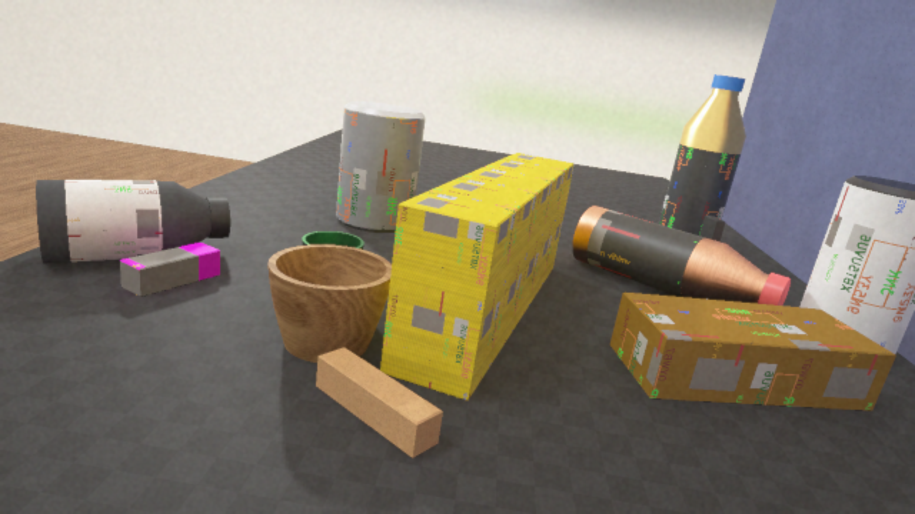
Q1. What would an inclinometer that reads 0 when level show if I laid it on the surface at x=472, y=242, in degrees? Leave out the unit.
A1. 90

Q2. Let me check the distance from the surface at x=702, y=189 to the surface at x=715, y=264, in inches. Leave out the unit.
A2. 7.0

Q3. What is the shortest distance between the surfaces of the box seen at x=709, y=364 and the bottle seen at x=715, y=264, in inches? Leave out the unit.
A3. 1.5

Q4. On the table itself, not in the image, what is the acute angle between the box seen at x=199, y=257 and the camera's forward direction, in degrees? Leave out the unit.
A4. 28

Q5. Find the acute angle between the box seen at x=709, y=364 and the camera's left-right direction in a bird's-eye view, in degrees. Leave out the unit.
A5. 7

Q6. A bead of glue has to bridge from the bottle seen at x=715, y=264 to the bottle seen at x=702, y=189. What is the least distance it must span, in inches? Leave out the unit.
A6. 4.4

